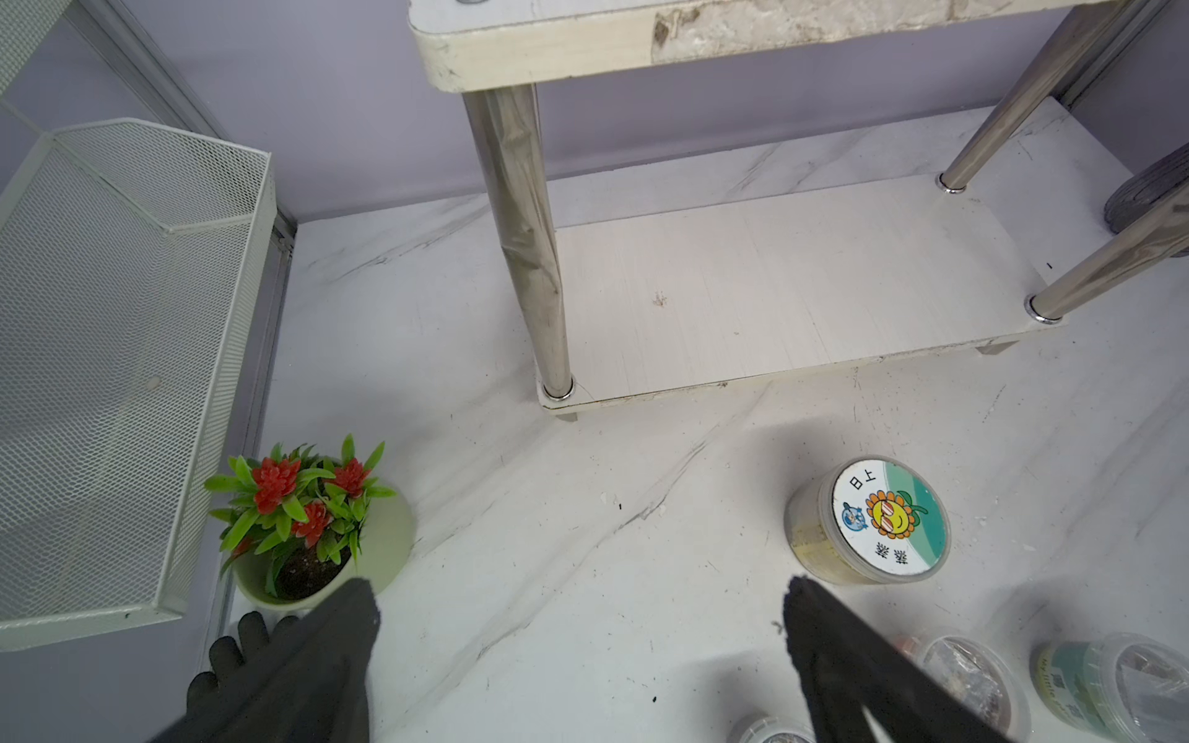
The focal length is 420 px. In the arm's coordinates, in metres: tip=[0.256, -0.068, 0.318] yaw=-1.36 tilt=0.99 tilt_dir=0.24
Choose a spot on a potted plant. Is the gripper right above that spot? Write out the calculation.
Potted plant: pixel (336, 514)
Where the gripper would land: (603, 618)
Offset right in the image ≈ -0.178 m
Offset up in the image ≈ 0.057 m
Image right, in the arm's axes = (cos(yaw), sin(yaw)) = (cos(-1.36), sin(-1.36)) = (0.209, -0.978)
Image up, in the arm's axes = (-sin(yaw), cos(yaw)) = (0.978, 0.209)
Move = offset right × image right + offset up × image up = -0.178 × (0.209, -0.978) + 0.057 × (0.978, 0.209) = (0.019, 0.186) m
New position = tip + move = (0.256, -0.068) + (0.019, 0.186) = (0.275, 0.118) m
Length of the move = √(0.019² + 0.186²) = 0.187 m
Lined up (within 0.02 m)? 0.187 ≥ 0.02, so no
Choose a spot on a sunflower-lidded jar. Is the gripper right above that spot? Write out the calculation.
Sunflower-lidded jar: pixel (864, 519)
Where the gripper would land: (603, 618)
Offset right in the image ≈ 0.190 m
Offset up in the image ≈ 0.056 m
Image right, in the arm's axes = (cos(yaw), sin(yaw)) = (cos(-1.36), sin(-1.36)) = (0.209, -0.978)
Image up, in the arm's axes = (-sin(yaw), cos(yaw)) = (0.978, 0.209)
Move = offset right × image right + offset up × image up = 0.190 × (0.209, -0.978) + 0.056 × (0.978, 0.209) = (0.094, -0.174) m
New position = tip + move = (0.256, -0.068) + (0.094, -0.174) = (0.350, -0.242) m
Length of the move = √(0.094² + (-0.174)²) = 0.198 m
Lined up (within 0.02 m)? 0.198 ≥ 0.02, so no
